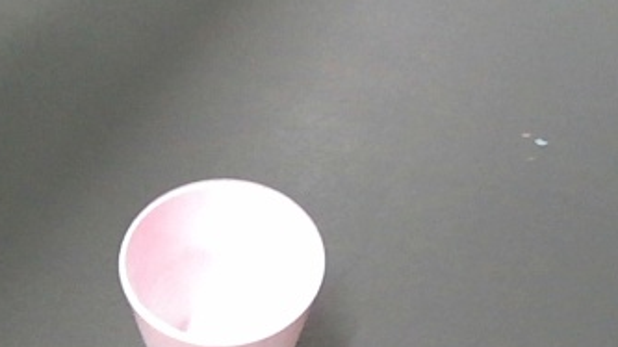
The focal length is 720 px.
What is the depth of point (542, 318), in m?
0.372
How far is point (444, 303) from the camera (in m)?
0.369
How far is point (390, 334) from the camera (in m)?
0.353
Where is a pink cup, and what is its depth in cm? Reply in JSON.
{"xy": [221, 258], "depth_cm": 31.3}
